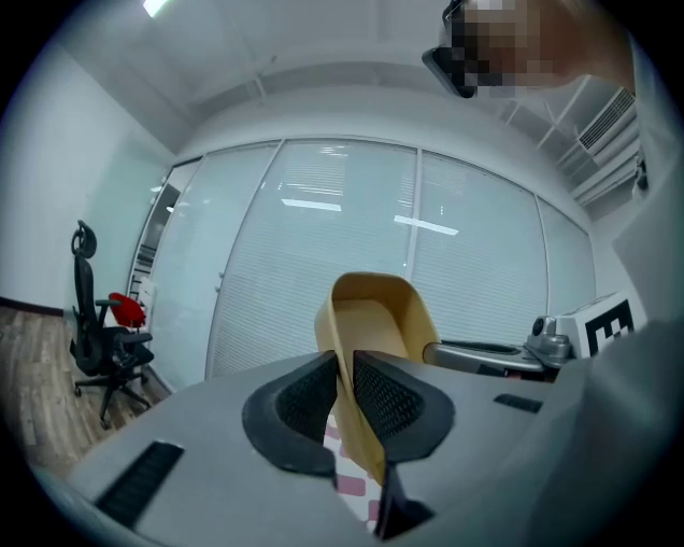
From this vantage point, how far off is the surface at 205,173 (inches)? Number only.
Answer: 46.0
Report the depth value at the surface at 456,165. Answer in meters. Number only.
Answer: 0.874
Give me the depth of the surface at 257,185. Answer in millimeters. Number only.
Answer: 1014
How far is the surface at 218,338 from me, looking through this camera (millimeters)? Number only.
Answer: 845
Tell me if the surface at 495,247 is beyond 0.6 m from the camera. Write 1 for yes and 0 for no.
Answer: 1
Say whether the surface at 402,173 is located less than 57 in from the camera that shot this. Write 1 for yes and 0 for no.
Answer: 1
